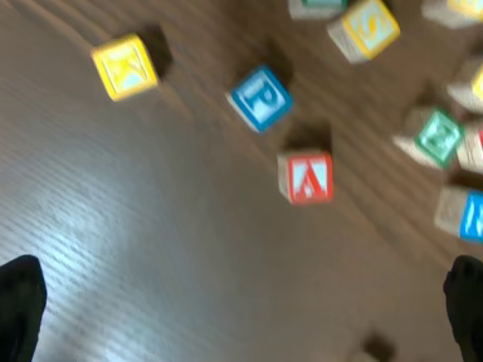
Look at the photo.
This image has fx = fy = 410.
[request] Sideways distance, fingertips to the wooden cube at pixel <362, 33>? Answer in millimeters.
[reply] 78 mm right
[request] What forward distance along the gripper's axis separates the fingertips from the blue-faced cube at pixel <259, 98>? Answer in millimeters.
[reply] approx. 171 mm
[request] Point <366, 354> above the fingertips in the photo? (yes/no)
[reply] no
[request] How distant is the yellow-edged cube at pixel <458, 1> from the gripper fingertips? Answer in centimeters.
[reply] approx. 25.8 cm
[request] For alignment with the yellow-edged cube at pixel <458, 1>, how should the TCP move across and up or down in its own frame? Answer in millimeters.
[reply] 144 mm right, 34 mm up
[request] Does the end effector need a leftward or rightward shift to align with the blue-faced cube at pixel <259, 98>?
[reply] right
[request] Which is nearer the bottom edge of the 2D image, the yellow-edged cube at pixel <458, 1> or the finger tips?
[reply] the finger tips
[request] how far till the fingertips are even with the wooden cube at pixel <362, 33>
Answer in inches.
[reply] approx. 7.7 in
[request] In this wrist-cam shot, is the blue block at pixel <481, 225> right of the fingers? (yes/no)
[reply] yes
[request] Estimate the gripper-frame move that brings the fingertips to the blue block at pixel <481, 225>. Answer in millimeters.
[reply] 169 mm right, 110 mm down, 159 mm forward
